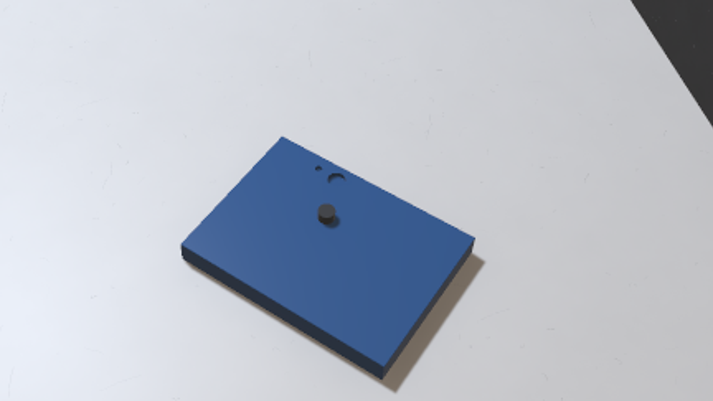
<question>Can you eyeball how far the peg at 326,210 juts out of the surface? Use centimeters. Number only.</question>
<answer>1</answer>
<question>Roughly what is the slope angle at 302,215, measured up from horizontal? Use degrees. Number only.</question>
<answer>0</answer>
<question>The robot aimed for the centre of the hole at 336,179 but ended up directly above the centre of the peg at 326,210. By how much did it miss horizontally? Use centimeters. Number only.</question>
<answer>4</answer>
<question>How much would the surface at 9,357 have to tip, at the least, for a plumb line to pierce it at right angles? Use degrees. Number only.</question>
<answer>0</answer>
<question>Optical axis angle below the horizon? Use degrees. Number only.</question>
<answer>52</answer>
